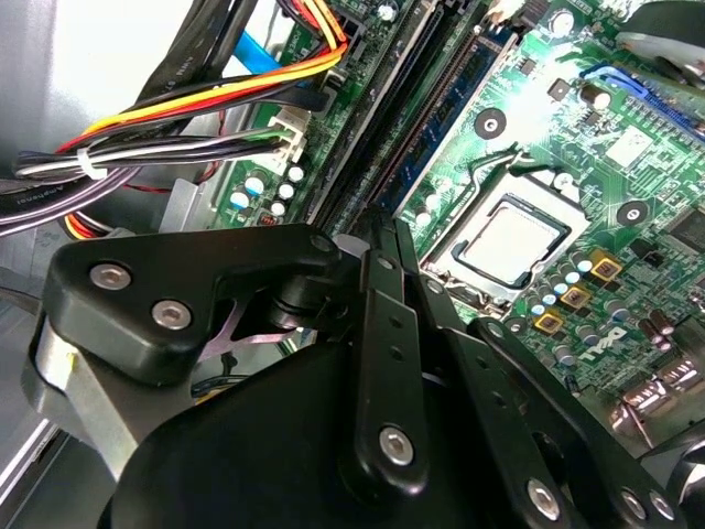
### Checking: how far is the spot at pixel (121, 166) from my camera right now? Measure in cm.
12.5 cm

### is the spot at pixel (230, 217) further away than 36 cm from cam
No

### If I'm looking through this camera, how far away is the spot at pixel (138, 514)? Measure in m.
0.048 m

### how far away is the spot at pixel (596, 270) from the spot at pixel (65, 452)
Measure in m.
0.264 m

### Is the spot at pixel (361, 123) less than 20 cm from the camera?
Yes

